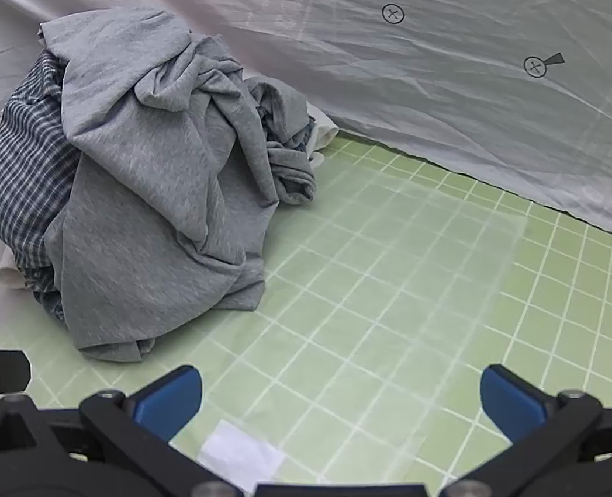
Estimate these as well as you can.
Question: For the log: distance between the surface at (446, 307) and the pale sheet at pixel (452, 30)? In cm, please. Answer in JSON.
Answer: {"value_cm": 33.8}

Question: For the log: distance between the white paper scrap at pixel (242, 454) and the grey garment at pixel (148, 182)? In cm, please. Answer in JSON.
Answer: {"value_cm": 21.4}

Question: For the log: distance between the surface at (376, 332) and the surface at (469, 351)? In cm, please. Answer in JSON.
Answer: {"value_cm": 8.2}

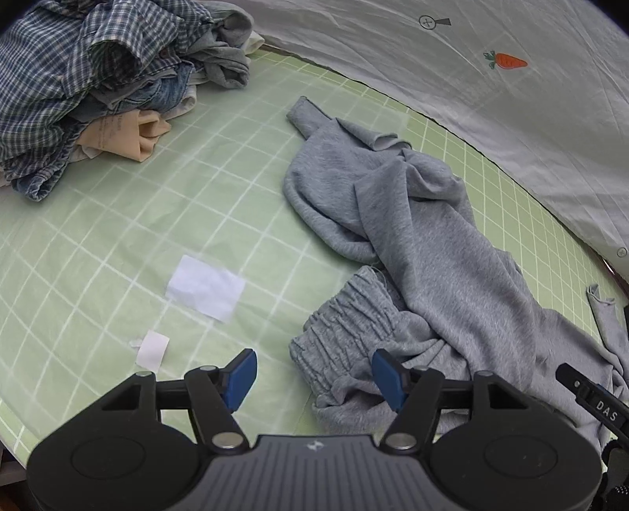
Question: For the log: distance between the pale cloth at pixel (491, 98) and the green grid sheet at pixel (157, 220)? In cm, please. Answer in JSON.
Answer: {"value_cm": 53.6}

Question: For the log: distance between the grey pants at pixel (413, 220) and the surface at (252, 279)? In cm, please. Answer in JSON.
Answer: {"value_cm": 14.3}

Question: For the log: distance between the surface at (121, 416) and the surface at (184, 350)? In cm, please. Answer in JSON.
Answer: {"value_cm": 14.7}

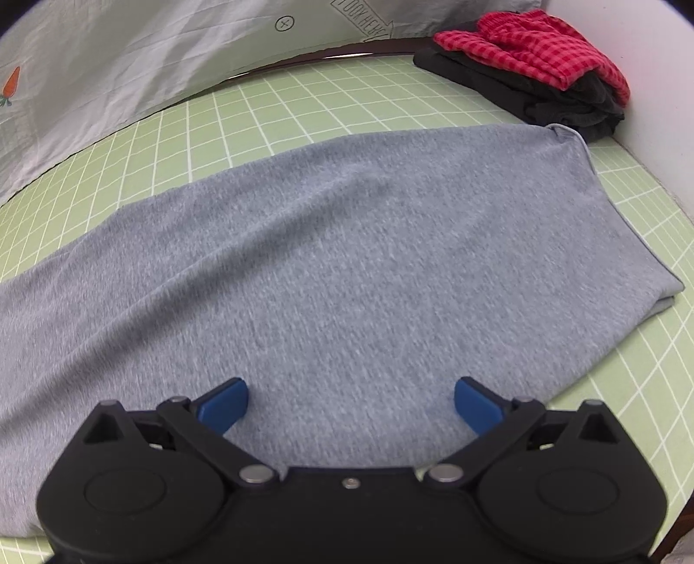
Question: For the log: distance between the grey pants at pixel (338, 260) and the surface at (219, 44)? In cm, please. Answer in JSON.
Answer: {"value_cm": 37.0}

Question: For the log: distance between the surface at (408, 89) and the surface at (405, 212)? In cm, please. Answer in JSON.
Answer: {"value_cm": 25.3}

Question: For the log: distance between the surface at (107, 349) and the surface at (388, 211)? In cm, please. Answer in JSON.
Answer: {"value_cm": 19.9}

